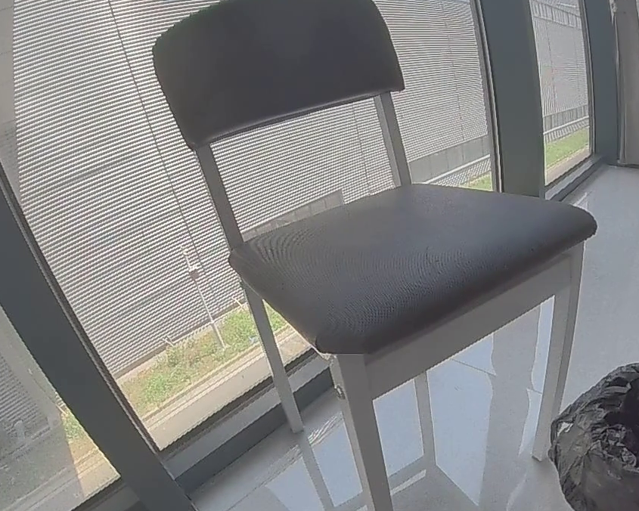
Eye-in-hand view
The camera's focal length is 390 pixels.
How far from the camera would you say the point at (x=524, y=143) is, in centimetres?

130.4

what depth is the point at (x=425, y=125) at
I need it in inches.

44.8

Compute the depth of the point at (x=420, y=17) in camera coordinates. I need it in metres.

1.071

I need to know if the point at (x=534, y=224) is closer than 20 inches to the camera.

yes

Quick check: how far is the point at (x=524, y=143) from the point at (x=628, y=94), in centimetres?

153.0

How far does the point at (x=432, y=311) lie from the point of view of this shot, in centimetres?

31.7

